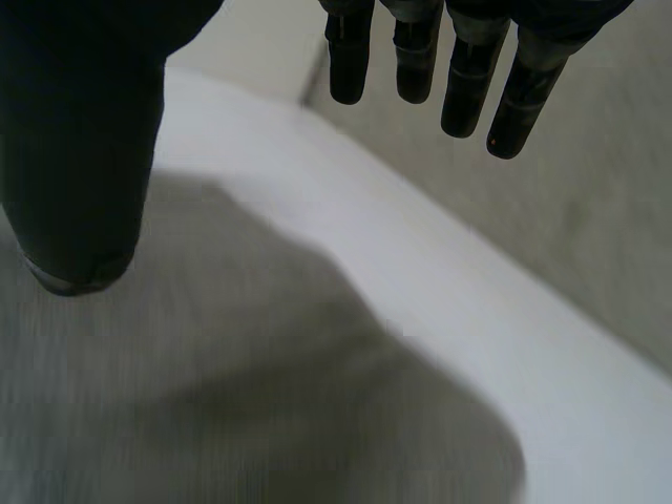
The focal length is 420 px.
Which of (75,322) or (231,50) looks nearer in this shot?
(75,322)

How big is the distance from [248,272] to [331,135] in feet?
1.76

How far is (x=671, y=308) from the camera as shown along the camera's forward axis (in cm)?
50.4

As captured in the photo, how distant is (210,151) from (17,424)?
354 mm

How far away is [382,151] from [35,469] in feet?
2.36

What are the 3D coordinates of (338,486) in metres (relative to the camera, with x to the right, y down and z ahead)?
(0.003, 0.118, 0.204)

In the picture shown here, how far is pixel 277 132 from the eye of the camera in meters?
0.65

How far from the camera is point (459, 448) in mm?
256

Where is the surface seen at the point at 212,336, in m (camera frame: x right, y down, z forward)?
(-0.071, 0.053, 0.247)

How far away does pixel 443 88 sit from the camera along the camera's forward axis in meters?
0.69

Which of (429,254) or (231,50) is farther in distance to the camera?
(231,50)

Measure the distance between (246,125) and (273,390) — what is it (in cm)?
46.9

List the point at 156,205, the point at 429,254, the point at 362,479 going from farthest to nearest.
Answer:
1. the point at 429,254
2. the point at 156,205
3. the point at 362,479

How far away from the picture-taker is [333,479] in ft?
0.68

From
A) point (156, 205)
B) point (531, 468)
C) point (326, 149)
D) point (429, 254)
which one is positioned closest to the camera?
point (531, 468)

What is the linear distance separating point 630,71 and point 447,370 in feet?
1.55

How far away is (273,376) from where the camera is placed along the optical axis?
243mm

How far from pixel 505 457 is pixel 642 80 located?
1.654 ft

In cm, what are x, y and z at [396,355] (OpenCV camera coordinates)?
(4.7, 7.9, 30.6)

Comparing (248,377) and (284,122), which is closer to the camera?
(248,377)

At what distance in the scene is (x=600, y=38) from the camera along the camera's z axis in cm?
53.8

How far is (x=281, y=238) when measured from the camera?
375mm

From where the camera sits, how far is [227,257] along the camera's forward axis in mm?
317
